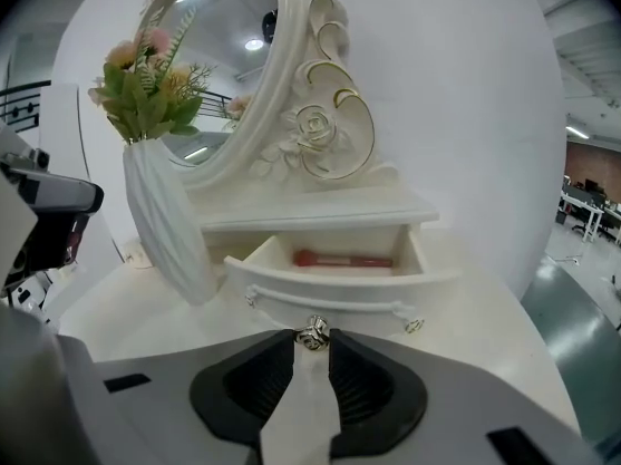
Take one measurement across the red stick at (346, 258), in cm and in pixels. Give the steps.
Physical size ≈ 11.6 cm
Edges: (293, 258), (389, 258)
Size in the image = 389 - 293 = 96 px
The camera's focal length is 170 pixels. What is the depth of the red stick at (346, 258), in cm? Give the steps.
Depth = focal length · physical size / size in the image = 170 · 11.6 / 96 = 20.5 cm
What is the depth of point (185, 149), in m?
0.318
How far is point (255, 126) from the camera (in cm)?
22.7
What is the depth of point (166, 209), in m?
0.143
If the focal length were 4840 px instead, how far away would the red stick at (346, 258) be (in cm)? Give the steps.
Depth = focal length · physical size / size in the image = 4840 · 11.6 / 96 = 584.8 cm
